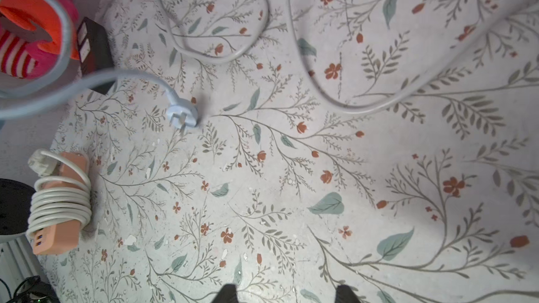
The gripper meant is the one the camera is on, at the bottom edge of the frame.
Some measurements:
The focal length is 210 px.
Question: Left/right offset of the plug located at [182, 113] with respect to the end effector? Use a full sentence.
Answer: For the fingers to line up with the plug located at [182, 113], the hand should shift 14.0 cm left.

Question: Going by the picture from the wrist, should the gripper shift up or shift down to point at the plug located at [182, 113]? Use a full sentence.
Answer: In image space, the end effector points at the plug located at [182, 113] after moving up.

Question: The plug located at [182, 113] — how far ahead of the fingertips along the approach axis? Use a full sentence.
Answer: Ignoring sideways offset, the plug located at [182, 113] is ahead of the fingertips along the gripper's pointing direction by 22.4 cm.

